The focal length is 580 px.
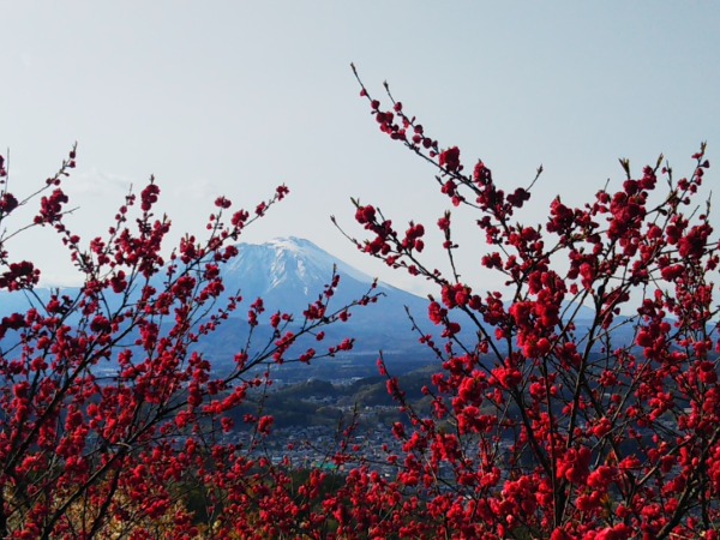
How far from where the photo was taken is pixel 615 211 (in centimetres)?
403

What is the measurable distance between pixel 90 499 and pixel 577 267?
1249cm

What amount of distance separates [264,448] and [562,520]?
5.61 metres

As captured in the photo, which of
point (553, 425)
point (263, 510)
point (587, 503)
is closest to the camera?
point (587, 503)

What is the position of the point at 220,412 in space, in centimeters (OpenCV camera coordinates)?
(-139, 141, 575)

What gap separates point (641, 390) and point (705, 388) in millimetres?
587

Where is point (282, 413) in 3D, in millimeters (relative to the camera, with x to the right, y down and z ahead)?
(-8824, 16305, 65908)

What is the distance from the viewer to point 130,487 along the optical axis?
10561mm

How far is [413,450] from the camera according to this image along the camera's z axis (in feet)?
22.1

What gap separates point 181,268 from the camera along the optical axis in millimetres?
8440

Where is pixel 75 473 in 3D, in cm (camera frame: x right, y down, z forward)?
(-318, 227, 640)

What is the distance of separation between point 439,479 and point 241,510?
755 centimetres

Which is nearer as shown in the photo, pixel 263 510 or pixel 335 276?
pixel 335 276

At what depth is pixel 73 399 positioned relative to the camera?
7.56 m

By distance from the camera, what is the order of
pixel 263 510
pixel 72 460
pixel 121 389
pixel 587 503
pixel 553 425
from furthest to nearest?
pixel 263 510 > pixel 121 389 > pixel 72 460 > pixel 553 425 > pixel 587 503

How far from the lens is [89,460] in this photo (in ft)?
19.7

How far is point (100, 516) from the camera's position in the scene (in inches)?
199

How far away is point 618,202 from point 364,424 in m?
62.8

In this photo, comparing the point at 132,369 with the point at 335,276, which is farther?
the point at 335,276

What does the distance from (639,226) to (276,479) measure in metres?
6.99

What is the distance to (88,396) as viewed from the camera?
23.3ft

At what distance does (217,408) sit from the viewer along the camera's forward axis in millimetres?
5586
